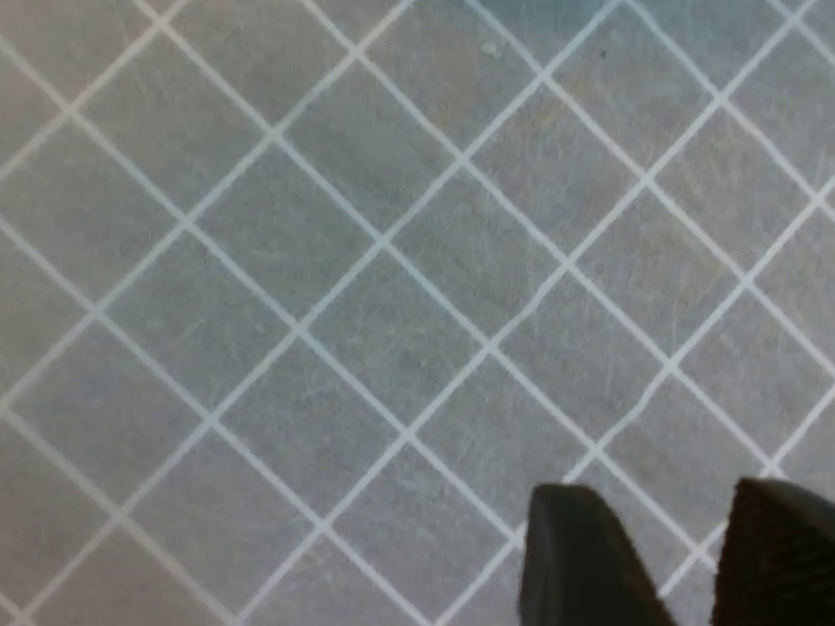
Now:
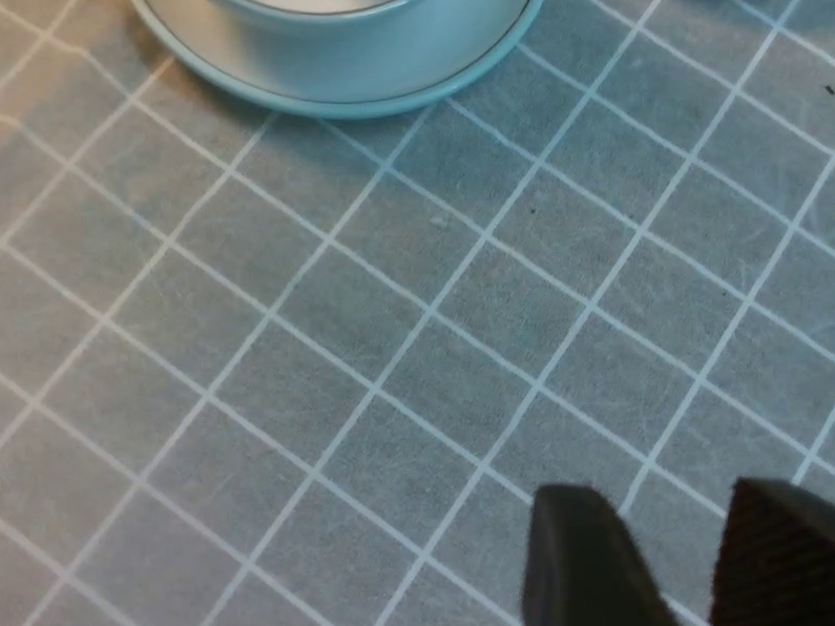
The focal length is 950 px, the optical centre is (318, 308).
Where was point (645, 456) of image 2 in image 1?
[668, 358]
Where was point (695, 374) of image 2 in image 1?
[742, 275]
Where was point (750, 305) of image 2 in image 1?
[818, 205]
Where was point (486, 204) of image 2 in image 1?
[551, 37]
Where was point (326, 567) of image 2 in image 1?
[298, 436]
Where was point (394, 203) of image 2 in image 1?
[442, 17]
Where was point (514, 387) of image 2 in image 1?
[540, 262]
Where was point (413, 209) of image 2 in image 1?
[461, 29]
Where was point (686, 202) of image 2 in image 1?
[776, 72]
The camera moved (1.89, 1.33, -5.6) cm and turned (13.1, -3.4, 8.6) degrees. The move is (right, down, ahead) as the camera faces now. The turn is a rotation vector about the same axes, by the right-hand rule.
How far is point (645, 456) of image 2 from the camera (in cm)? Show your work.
In image 1: (668, 358)
Lens distortion: small
Corrected for the turn = (668, 358) rotated by (-13.1, 3.4, -8.6) degrees = (767, 524)
Disparity in x = 767 - 645 = 122 px
Pixels from centre = 767 - 318 = 449 px
Depth = (focal length × move right - pixels from centre × move ahead) / disparity = (950 × 1.89 - 449 × (-5.6)) / 122 = (1795.5 - (-2514.4)) / 122 = 4309.9 / 122 = 35.3 cm
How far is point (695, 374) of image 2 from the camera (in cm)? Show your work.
In image 1: (742, 275)
Lens distortion: small
Corrected for the turn = (742, 275) rotated by (-13.1, 3.4, -8.6) degrees = (823, 425)
Disparity in x = 823 - 695 = 128 px
Pixels from centre = 823 - 318 = 505 px
Depth = (focal length × move right - pixels from centre × move ahead) / disparity = (950 × 1.89 - 505 × (-5.6)) / 128 = (1795.5 - (-2828)) / 128 = 4623.5 / 128 = 36.1 cm
